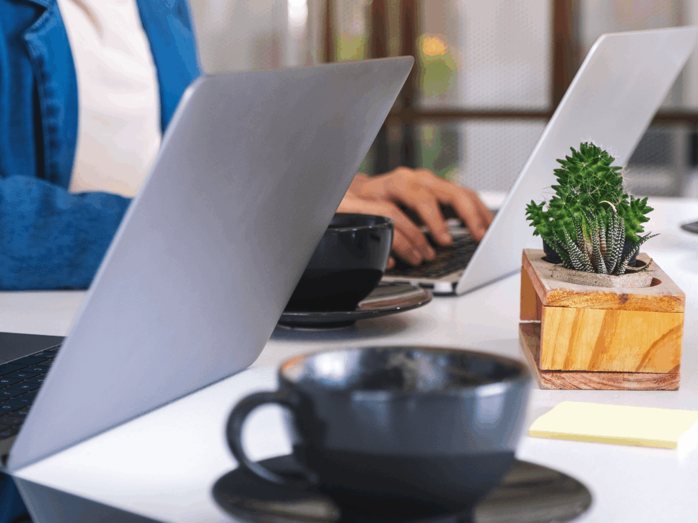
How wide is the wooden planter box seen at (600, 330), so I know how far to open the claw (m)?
approx. 0.08 m

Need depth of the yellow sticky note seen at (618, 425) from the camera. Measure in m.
approx. 0.67 m

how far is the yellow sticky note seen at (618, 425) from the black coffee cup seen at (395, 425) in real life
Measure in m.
approx. 0.22 m

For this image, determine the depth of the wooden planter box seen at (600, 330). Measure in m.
approx. 0.75 m

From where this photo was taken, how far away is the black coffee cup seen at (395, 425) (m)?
approx. 0.49 m

